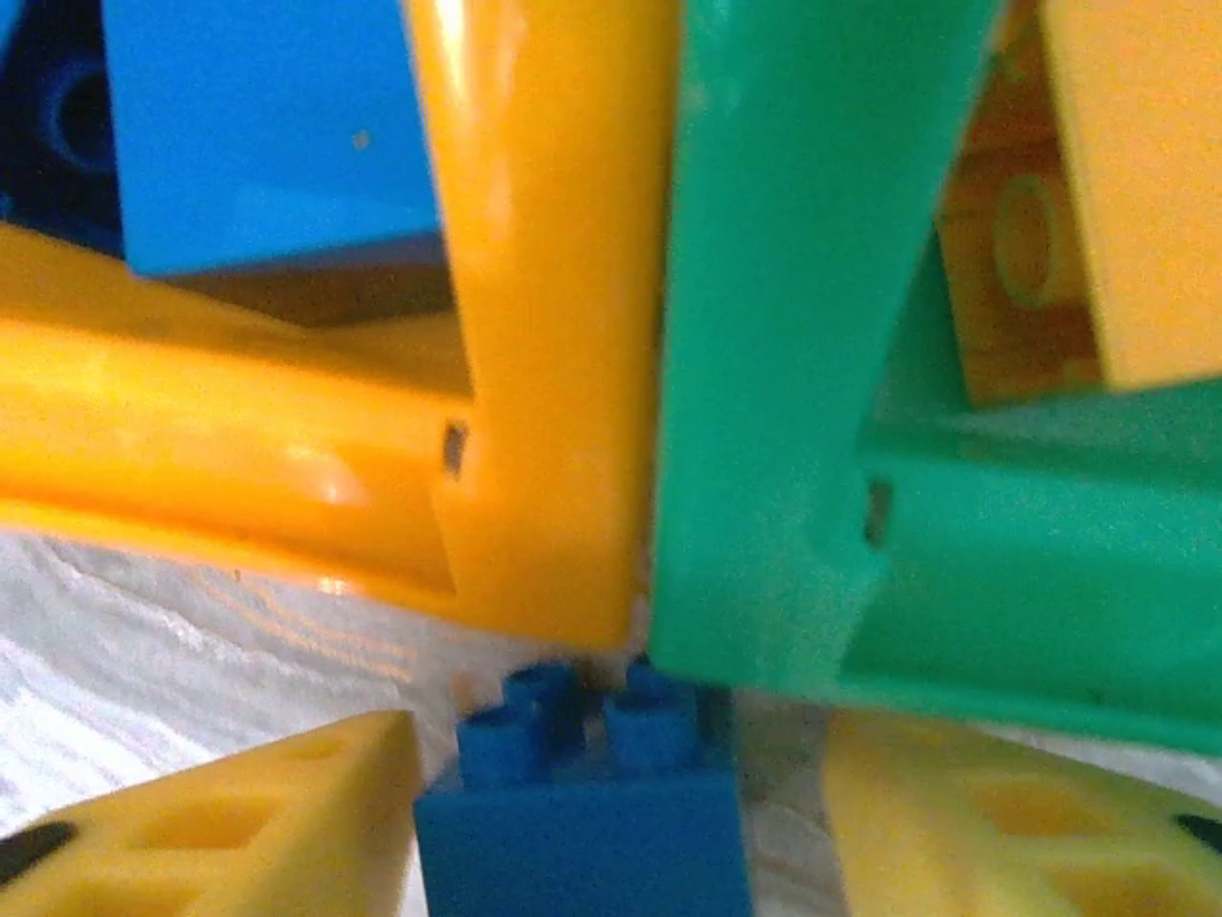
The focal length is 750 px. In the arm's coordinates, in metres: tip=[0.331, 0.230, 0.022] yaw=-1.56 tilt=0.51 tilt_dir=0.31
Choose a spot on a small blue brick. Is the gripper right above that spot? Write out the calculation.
Small blue brick: pixel (579, 833)
Going straight down, the gripper lands at: (622, 741)
Gap right in the image ≈ 0.000 m
Gap up in the image ≈ 0.000 m
Image right, in the arm's axes = (cos(yaw), sin(yaw)) = (cos(-1.56), sin(-1.56)) = (0.011, -1.000)
Image up, in the arm's axes = (-sin(yaw), cos(yaw)) = (1.000, 0.011)
Move = gap right * image right + gap up * image up = 0.000 * (0.011, -1.000) + 0.000 * (1.000, 0.011) = (0.000, 0.000) m
New position = tip + move = (0.331, 0.230) + (0.000, 0.000) = (0.331, 0.230) m
Length of the move = sqrt(0.000^2 + 0.000^2) = 0.000 m
Lined up (within 0.02 m)? 0.000 < 0.02, so yes
